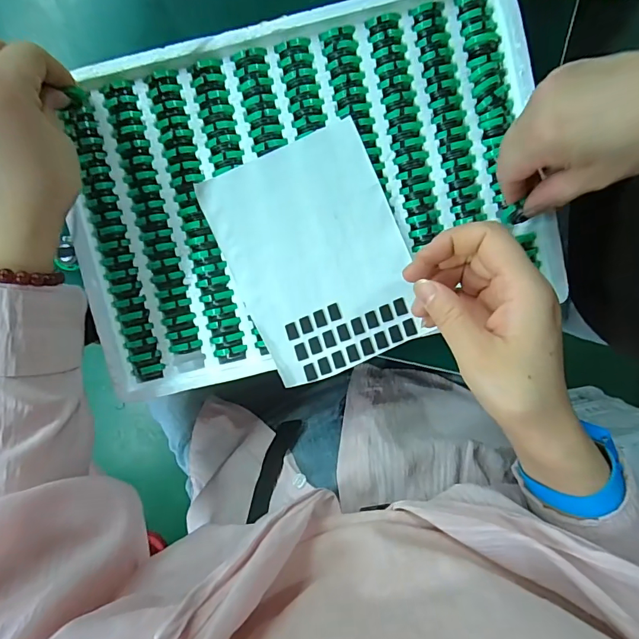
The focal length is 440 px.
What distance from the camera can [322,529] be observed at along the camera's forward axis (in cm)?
29.3

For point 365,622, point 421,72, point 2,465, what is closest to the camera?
point 365,622

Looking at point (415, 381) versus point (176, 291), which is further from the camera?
point (415, 381)

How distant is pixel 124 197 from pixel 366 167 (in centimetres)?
18.7

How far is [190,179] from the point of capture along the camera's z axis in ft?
1.10

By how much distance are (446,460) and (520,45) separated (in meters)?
0.31

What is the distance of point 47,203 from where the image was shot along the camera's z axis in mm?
269

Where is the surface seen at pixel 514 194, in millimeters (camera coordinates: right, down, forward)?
(135, -87, 304)

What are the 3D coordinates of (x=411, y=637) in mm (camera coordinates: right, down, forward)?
(43, 147, 203)

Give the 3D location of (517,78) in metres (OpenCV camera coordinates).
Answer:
(0.146, -0.177, 0.323)

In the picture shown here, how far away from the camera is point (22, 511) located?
258 millimetres

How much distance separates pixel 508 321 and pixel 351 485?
0.17 meters

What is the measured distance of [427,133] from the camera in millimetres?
333

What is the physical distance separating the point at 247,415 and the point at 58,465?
17.1cm

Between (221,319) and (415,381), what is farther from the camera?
(415,381)

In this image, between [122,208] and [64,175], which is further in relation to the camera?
[122,208]

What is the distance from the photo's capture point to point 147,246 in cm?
34.1

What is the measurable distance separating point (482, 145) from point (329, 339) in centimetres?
18.7

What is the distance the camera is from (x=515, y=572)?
262 millimetres

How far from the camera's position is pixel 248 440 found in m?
0.41

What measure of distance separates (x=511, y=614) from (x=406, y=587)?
0.177ft

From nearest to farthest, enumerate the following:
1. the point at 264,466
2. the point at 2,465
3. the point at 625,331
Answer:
the point at 2,465 < the point at 264,466 < the point at 625,331

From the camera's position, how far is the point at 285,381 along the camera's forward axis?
13.12 inches
